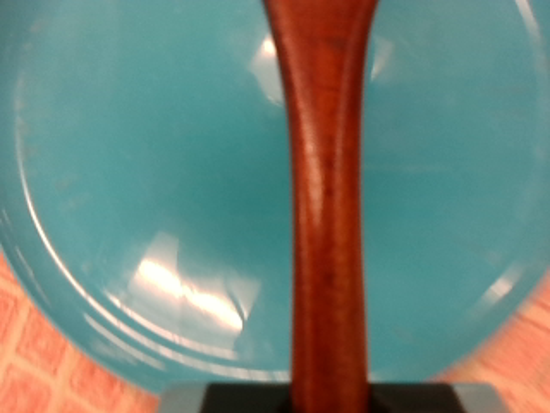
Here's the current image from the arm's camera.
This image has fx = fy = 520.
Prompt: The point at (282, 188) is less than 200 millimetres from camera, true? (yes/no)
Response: yes

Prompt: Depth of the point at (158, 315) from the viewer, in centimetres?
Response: ~15.8 centimetres

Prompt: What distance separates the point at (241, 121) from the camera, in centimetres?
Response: ~15.4 centimetres

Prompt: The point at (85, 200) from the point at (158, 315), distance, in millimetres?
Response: ~41 millimetres

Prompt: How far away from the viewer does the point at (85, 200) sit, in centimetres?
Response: ~16.0 centimetres

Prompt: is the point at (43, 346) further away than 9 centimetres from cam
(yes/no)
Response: yes

